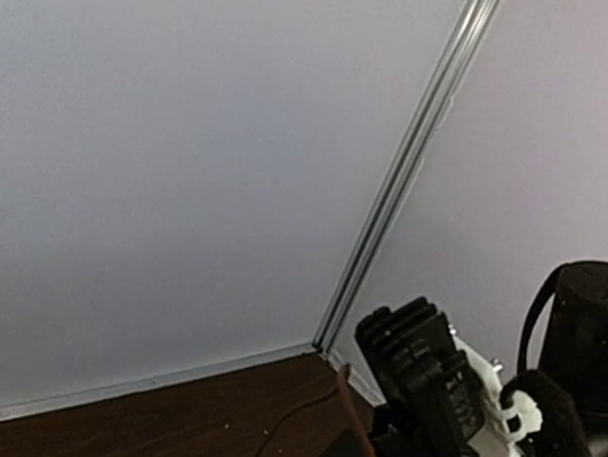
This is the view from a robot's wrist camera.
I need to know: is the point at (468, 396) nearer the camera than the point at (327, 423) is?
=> yes
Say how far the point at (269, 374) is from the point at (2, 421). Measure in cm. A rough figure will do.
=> about 43 centimeters
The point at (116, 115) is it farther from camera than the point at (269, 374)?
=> no
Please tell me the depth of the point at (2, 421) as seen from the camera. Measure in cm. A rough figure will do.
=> about 56 centimeters
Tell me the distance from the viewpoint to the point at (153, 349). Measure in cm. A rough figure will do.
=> about 73 centimeters
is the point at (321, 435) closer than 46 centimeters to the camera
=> no
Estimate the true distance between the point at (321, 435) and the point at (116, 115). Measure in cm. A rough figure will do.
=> about 53 centimeters
